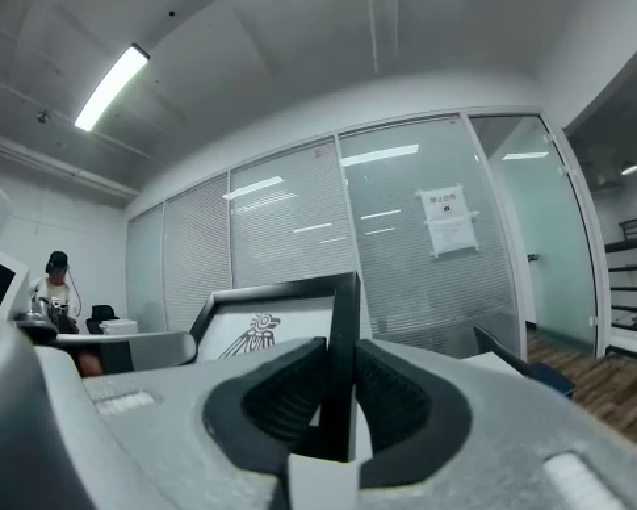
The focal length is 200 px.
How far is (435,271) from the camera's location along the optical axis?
130.9cm

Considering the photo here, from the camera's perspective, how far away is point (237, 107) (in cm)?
215.9

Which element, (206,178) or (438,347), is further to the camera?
(206,178)

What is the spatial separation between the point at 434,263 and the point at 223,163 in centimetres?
239.8

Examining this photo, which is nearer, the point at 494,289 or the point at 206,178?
the point at 494,289

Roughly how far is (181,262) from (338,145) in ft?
7.195

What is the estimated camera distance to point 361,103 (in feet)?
5.287

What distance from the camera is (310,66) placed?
184.5 cm

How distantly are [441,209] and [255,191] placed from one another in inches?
66.94

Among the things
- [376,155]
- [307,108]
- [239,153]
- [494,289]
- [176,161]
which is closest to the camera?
[494,289]

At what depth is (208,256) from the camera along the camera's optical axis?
6.697 feet

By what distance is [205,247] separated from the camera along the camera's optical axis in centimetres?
206.7

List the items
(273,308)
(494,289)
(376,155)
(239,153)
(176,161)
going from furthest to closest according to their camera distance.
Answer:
(176,161) > (239,153) > (376,155) > (494,289) > (273,308)

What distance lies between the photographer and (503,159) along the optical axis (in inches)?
47.15

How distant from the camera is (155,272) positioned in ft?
7.833

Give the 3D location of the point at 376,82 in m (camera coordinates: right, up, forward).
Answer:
(0.563, 1.780, 1.577)

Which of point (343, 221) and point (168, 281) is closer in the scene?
point (343, 221)

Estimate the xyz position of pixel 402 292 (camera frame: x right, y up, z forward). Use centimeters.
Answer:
(61.3, -28.2, 137.6)

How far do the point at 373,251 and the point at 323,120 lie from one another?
138.5 centimetres

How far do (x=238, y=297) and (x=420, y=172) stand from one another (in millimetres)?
1667

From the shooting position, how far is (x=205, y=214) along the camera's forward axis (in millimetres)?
2118

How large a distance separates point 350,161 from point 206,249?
1734 millimetres

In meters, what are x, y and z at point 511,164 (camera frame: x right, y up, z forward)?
(1.673, 0.772, 1.174)
